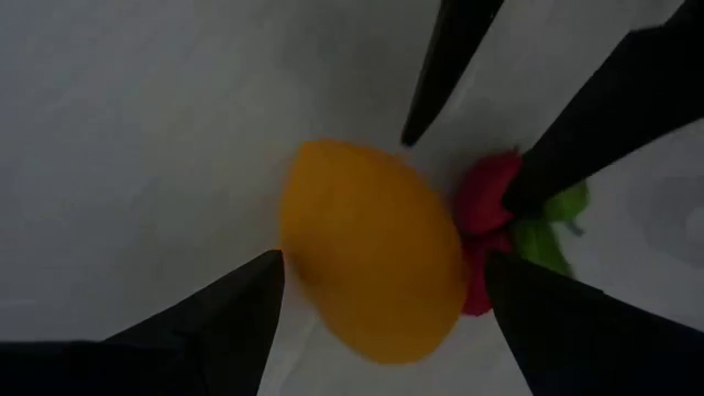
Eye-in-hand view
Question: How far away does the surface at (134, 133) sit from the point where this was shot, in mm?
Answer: 139 millimetres or so.

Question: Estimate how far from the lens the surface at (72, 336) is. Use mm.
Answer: Around 132 millimetres.

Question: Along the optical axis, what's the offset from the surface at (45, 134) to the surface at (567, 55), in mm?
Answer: The surface at (567, 55) sits 64 millimetres further back.

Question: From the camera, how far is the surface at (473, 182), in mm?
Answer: 157 millimetres.

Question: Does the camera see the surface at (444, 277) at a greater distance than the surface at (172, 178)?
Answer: no

